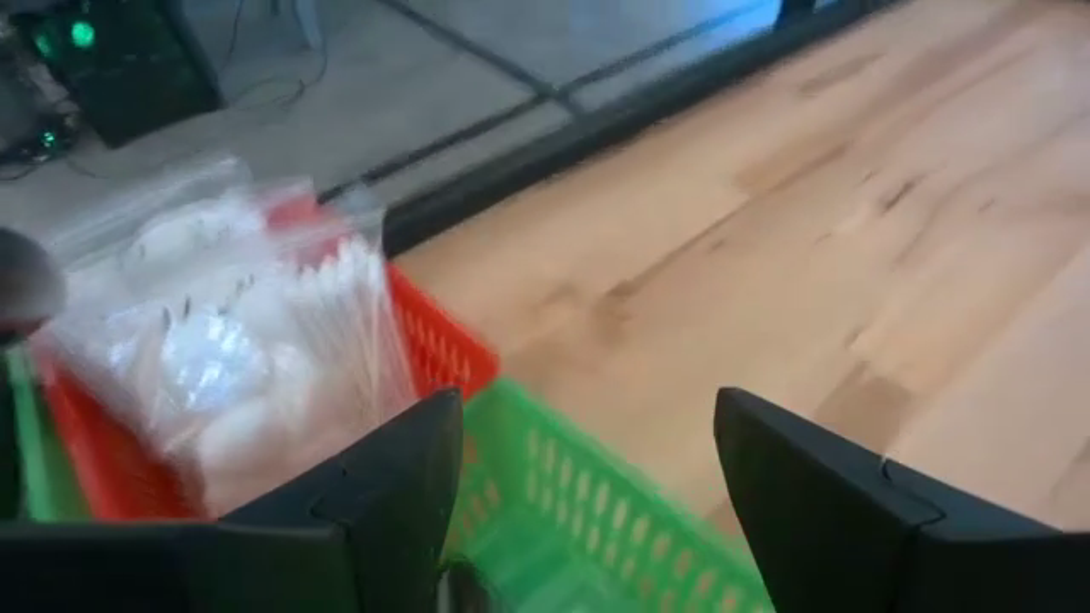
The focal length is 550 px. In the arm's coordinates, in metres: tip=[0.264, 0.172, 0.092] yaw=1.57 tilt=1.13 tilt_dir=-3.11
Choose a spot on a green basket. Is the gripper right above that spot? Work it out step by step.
Green basket: at (576, 538)
Going straight down, the gripper lands at: (603, 566)
Offset right in the picture ≈ -0.009 m
Offset up in the picture ≈ 0.011 m
Picture right, in the arm's axes = (cos(yaw), sin(yaw)) = (cos(1.57), sin(1.57)) = (0.001, 1.000)
Picture up, in the arm's axes = (-sin(yaw), cos(yaw)) = (-1.000, 0.001)
Move = offset right × picture right + offset up × picture up = -0.009 × (0.001, 1.000) + 0.011 × (-1.000, 0.001) = (-0.011, -0.009) m
Goal = tip + move = (0.264, 0.172) + (-0.011, -0.009) = (0.253, 0.163) m
Distance to move = √((-0.011)² + (-0.009)²) = 0.014 m
Lined up (within 0.02 m)? 0.014 < 0.02, so yes
